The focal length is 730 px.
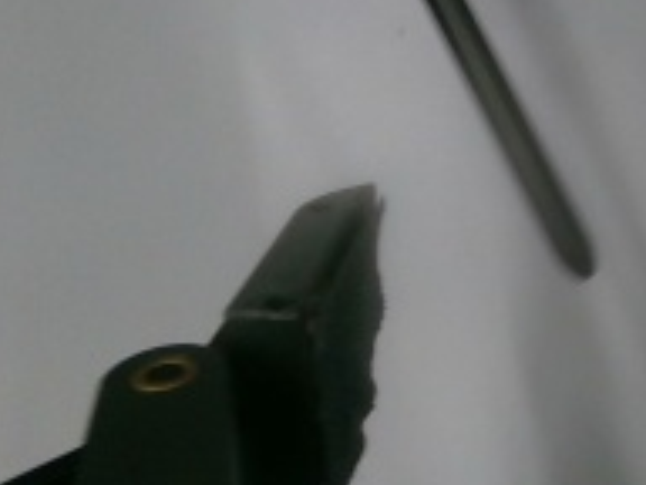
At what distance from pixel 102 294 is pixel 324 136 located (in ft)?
0.237

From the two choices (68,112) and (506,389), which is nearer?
(506,389)

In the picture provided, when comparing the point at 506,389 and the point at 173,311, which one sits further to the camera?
the point at 173,311

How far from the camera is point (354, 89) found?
0.687 ft

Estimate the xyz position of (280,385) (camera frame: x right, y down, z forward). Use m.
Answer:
(-0.004, 0.014, 0.076)

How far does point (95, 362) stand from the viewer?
0.676 ft

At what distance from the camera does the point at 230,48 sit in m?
0.222

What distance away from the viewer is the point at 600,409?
0.171m

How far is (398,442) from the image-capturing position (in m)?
0.182

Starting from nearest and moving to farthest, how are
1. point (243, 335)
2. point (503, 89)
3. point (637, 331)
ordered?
point (243, 335)
point (637, 331)
point (503, 89)

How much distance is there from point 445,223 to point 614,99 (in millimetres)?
58

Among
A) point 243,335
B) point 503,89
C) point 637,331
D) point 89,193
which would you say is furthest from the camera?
point 89,193

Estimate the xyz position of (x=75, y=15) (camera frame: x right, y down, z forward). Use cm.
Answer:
(-7.3, -6.9, 23.7)

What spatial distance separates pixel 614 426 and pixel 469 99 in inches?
3.74

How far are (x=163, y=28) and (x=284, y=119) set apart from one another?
0.049 metres

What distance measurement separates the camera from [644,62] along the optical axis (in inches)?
7.50

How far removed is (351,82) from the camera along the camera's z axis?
0.210 m

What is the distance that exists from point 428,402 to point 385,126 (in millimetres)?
76

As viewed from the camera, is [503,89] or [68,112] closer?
[503,89]

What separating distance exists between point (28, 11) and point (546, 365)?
0.612 feet

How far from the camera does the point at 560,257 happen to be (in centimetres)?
18.3

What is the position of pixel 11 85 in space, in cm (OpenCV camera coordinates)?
(-8.9, -4.6, 23.5)

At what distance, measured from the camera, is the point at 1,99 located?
0.770ft
